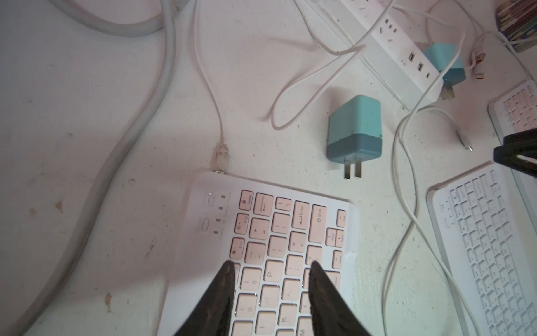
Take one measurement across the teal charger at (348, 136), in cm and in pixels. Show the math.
Actual size ≈ 4.4 cm
Edge pixels: (328, 135), (381, 138)
Size in pixels = √((381 - 328)² + (138 - 135)²) = 53 px
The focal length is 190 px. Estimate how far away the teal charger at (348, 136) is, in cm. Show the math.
Depth = focal length × actual size / size in pixels = 190 × 4.4 / 53 = 15.8 cm
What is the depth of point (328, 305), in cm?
6.6
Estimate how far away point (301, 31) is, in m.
0.185
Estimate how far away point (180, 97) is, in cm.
14.4
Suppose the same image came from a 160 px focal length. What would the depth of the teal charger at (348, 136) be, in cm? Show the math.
Depth = focal length × actual size / size in pixels = 160 × 4.4 / 53 = 13.3 cm
